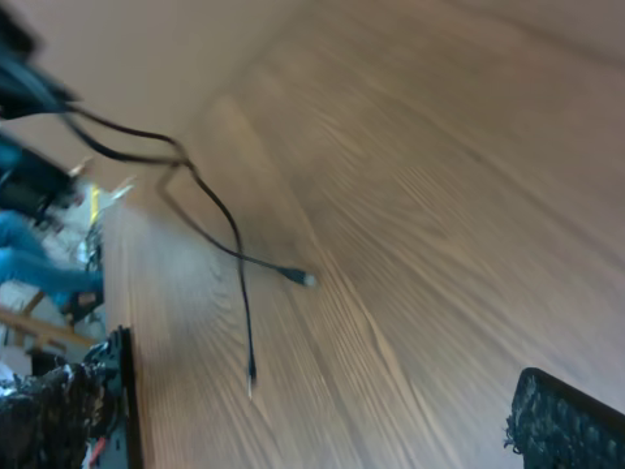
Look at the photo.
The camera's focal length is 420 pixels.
The spot at column 20, row 301 is it farther from camera than the spot at column 366, row 26? Yes or no?
Answer:
yes
The spot at column 395, row 384 is it farther from camera than the spot at column 57, row 33? Yes or no?
Answer:
no
The spot at column 378, row 73 is it farther from camera than the spot at column 485, row 162? Yes or no?
Answer:
yes
